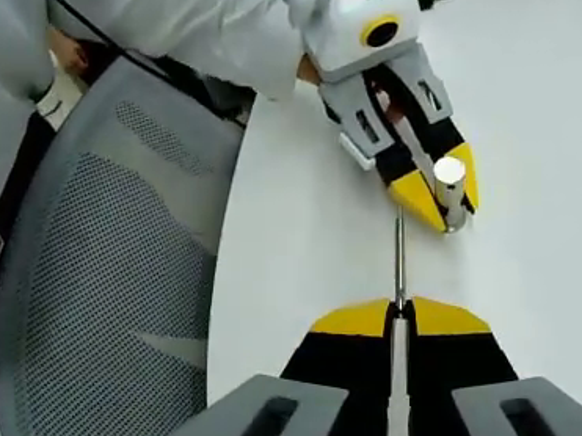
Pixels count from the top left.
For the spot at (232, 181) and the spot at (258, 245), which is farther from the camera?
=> That would be the spot at (232, 181).
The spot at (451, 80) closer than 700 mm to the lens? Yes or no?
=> Yes
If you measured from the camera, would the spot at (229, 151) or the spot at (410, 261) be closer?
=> The spot at (410, 261) sits closer.
